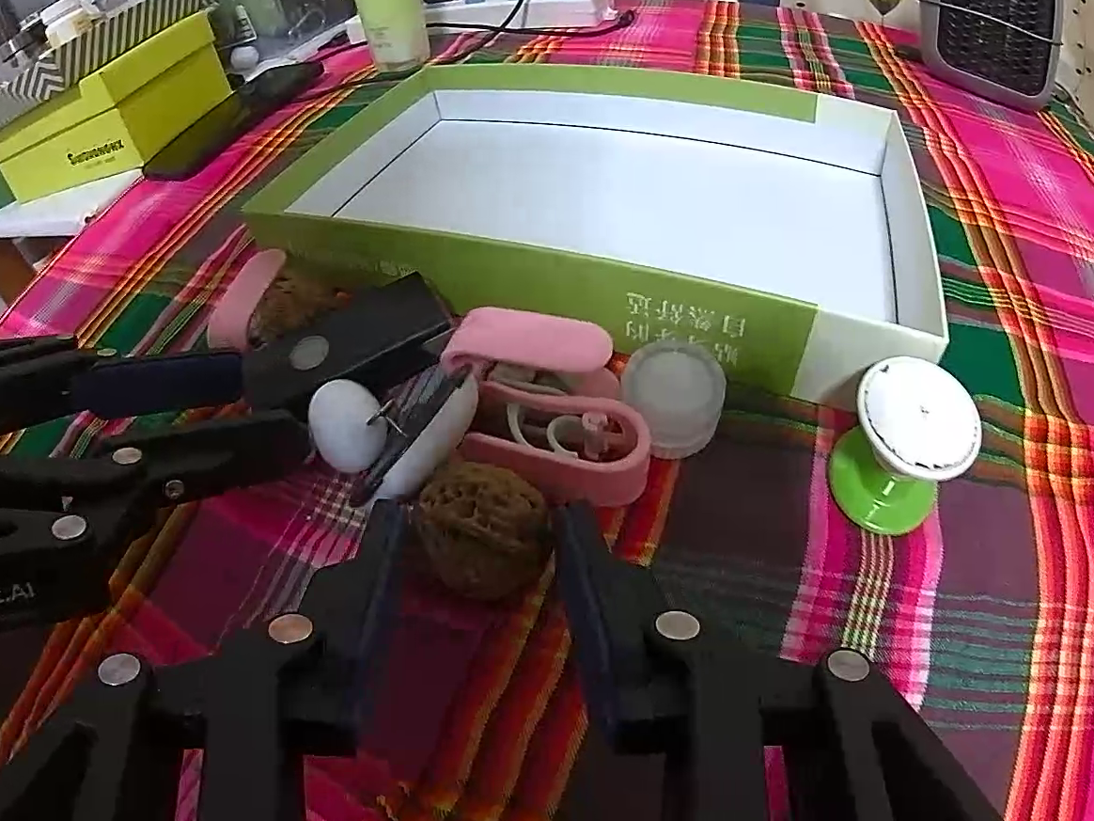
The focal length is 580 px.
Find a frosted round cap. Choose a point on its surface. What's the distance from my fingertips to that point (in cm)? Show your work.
Where the fingertips would meet: pixel (480, 532), depth ≈ 12.9 cm
Frosted round cap: pixel (675, 384), depth ≈ 14.0 cm
Forward = object depth - fingertip depth = 14.0 - 12.9 = 1.1 cm
Right of the fingertips ≈ 4.9 cm
Down from the fingertips ≈ -3.4 cm
Total distance = sqrt(forward^2 + right^2 + down^2) = sqrt(1.1^2 + 4.9^2 + (-3.4)^2) = 6.1 cm
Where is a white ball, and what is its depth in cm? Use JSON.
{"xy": [340, 409], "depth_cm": 14.8}
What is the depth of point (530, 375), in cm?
15.2
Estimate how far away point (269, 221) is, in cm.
20.6
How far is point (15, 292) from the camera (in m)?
0.827
